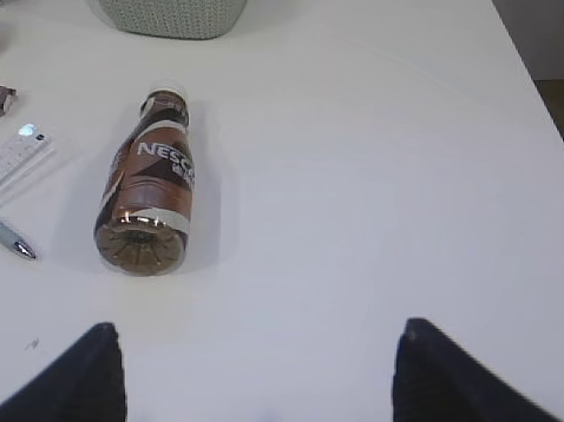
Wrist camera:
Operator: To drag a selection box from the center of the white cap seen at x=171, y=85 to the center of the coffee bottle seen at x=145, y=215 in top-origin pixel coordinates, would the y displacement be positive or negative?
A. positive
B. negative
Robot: A. positive
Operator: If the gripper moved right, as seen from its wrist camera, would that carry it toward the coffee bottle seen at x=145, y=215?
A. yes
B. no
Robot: B. no
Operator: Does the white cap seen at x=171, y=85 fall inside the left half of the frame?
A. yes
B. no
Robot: A. yes
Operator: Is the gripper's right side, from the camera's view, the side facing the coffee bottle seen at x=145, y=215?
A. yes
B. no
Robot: B. no
